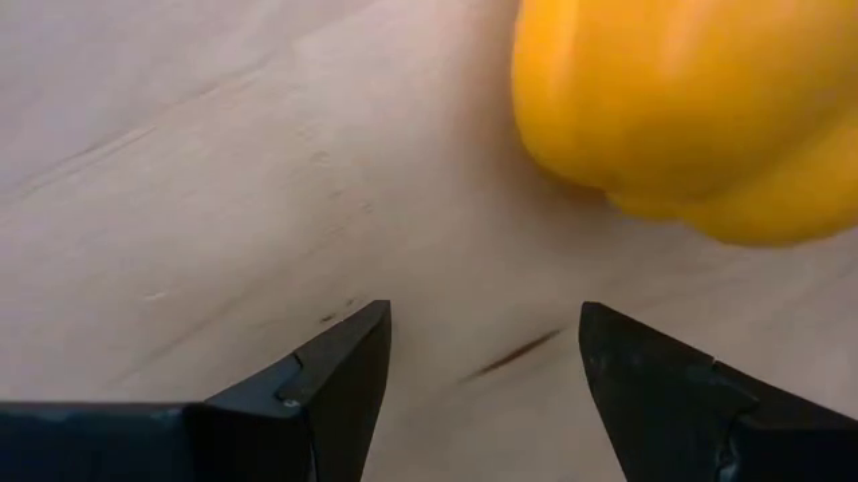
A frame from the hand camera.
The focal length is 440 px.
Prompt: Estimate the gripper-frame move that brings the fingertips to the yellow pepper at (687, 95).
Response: right: 3.2 centimeters / up: 5.4 centimeters / back: 2.2 centimeters

